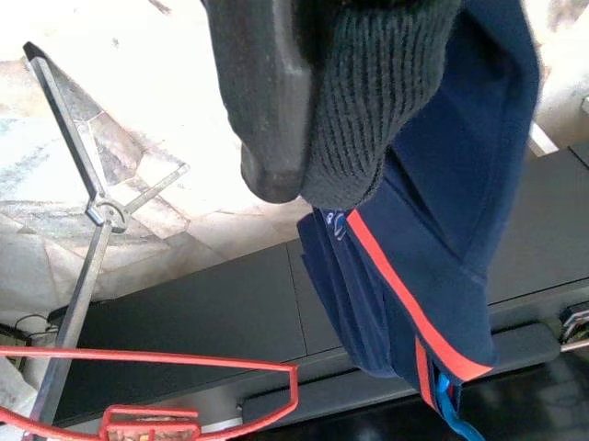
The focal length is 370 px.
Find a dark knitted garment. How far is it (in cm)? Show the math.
Position in the image: (385, 60)
Opposite edges: (321, 87), (418, 110)
Apparent span = sqrt((418 - 321)^2 + (110 - 87)^2) = 100 px
Physical span ≈ 1.9 cm
Distance from the camera = focal length * physical span / apparent span = 370 * 1.9 / 100 = 7.0 cm
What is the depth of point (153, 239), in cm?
124.4
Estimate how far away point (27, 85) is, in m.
0.770
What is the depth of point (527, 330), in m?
0.833
